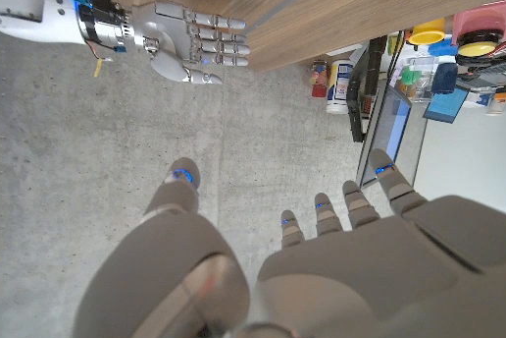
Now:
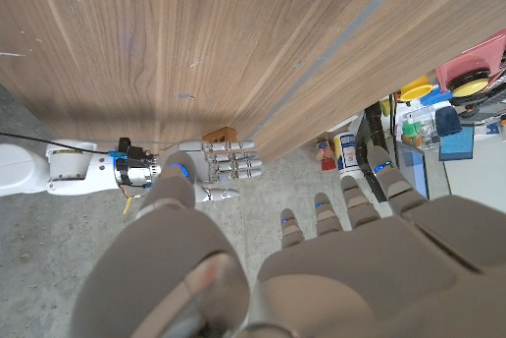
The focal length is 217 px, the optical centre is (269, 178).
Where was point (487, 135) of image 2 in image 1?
[476, 104]
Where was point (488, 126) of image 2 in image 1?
[481, 95]
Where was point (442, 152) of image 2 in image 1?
[429, 110]
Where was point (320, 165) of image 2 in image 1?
[310, 90]
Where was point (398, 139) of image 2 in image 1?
[392, 83]
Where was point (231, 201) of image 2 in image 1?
[214, 103]
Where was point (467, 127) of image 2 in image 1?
[462, 90]
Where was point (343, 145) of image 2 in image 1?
[339, 75]
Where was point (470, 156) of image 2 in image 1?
[451, 121]
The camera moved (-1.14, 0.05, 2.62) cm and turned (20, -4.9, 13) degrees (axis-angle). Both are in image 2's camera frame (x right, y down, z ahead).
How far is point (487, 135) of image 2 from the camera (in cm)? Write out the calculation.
Same point in image 1: (476, 104)
Lens distortion: small, but non-square pixels can throw off triangulation
Depth ~ 153.5 cm
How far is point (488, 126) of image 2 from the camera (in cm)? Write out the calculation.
Same point in image 1: (481, 95)
Lens distortion: small, but non-square pixels can throw off triangulation
Depth ~ 152.7 cm
